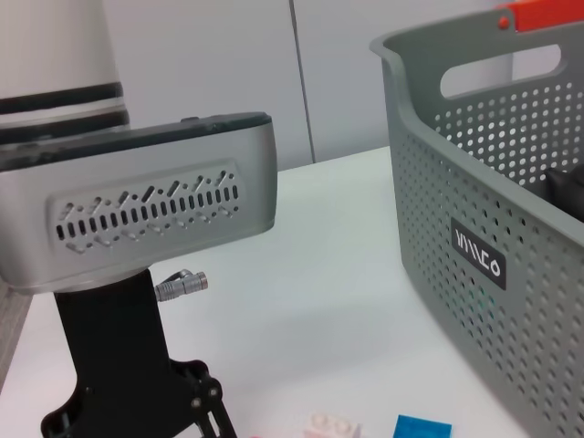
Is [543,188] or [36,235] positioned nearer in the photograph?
[36,235]

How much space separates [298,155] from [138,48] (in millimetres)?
228

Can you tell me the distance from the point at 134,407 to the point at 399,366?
20.0cm

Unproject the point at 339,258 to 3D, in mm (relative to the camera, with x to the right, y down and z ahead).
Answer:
(39, 34, 506)

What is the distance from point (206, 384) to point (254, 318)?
19.1 cm

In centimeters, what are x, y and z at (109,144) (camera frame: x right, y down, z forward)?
(-6.5, -2.7, 19.2)

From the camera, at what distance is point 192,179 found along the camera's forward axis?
0.208m

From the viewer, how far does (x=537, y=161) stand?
49.2cm

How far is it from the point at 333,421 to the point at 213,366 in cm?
11.1

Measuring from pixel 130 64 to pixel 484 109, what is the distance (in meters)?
0.386

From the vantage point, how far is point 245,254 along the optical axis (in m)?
0.540

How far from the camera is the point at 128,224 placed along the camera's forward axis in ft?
0.667

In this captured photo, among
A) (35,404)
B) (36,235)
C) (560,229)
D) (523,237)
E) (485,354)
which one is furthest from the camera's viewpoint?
(35,404)

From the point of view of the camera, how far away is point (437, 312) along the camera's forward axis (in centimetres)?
39.7

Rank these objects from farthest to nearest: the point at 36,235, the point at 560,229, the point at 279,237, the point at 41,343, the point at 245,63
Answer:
the point at 245,63 > the point at 279,237 > the point at 41,343 > the point at 560,229 > the point at 36,235

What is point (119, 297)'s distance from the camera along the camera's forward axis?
22.8 cm

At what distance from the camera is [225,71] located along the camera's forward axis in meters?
0.643

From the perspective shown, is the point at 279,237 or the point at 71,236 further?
the point at 279,237

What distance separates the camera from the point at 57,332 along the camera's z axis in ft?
1.571

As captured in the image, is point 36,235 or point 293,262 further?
point 293,262

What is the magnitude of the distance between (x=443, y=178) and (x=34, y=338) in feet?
1.209

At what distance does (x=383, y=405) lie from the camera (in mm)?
357

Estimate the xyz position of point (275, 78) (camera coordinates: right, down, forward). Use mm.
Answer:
(-27, -170, 658)
